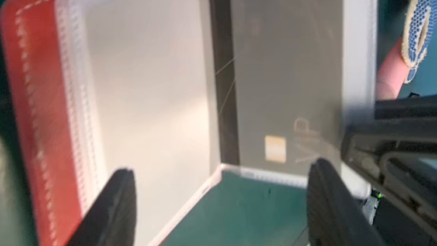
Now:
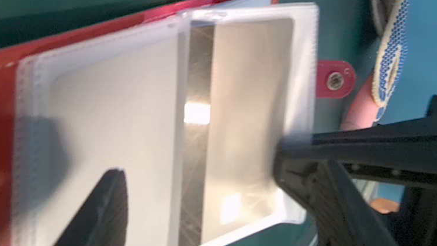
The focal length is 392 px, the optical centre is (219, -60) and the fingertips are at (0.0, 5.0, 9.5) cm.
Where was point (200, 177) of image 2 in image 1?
[232, 104]
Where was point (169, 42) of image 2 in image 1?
out of view
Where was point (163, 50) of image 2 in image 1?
out of view
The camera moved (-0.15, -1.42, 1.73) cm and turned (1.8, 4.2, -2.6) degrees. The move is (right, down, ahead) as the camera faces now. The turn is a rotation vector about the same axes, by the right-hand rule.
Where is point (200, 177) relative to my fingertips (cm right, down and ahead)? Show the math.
Match in image 1: (232, 104)
Lens distortion: small
Without the rotation = (232, 104) rotated by (-1.8, -4.2, 2.6) degrees = (195, 119)
Disparity in y = 119 - 177 = -58 px
Pixels from centre = 119 - (-60) = 179 px
Depth = (focal length * move down - pixels from centre * move ahead) / disparity = (392 * (-1.42) - 179 * 1.73) / (-58) = (-556.64 - 309.67) / (-58) = -866.31 / (-58) = 14.9 cm
Right of the camera ≈ -0.7 cm
Down from the camera ≈ 8.4 cm
From the fingertips = (right, down, depth) - fingertips = (-0.7, 8.4, 14.9) - (0.0, 5.0, 9.5) = (-0.7, 3.4, 5.4) cm
Between the fingers? no
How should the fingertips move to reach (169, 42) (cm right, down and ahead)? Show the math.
Match in image 1: out of view, so can't triangulate
Estimated depth ≈ 13.2 cm
Right of the camera ≈ -1.7 cm
Down from the camera ≈ 3.2 cm
From the fingertips = (right, down, depth) - fingertips = (-1.7, 3.2, 13.2) - (0.0, 5.0, 9.5) = (-1.7, -1.8, 3.7) cm
Between the fingers? no
